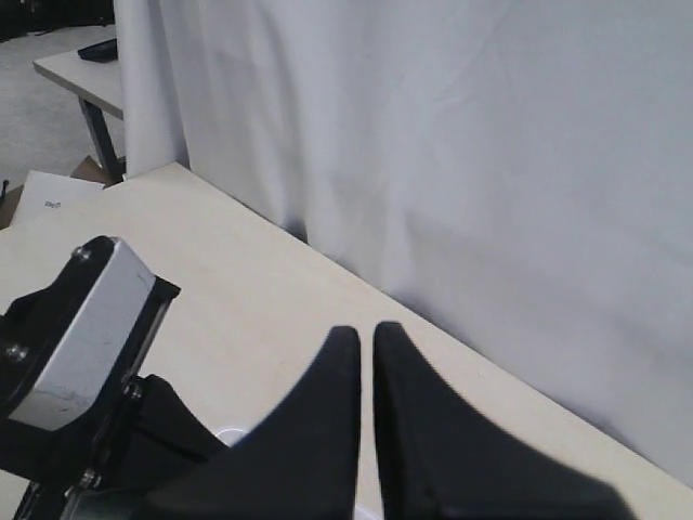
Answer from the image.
(1) How far off is the surface at <349, 98> from whoever took this picture?
Solution: Roughly 0.519 meters from the viewpoint.
(2) What distance separates the surface at <414, 276> from the surface at <119, 211>?
Solution: approx 0.412 meters
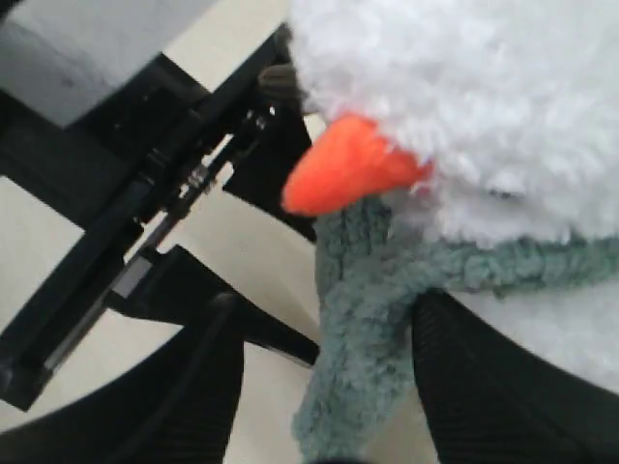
(3) How far off is the surface at <500, 89> from whoever took this picture?
Solution: Roughly 0.085 meters from the viewpoint.
(4) What distance separates the surface at <181, 58> from the surface at <212, 192>?
Solution: approx 0.173 meters
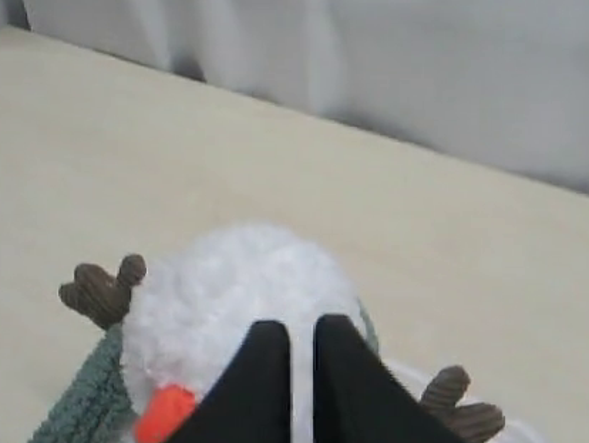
(5) How far off is the surface at <228, 34> from whoever took this picture?
Solution: Roughly 0.674 meters from the viewpoint.
(6) What distance separates the surface at <228, 34> from the surface at <451, 261>?
Solution: approx 0.311 meters
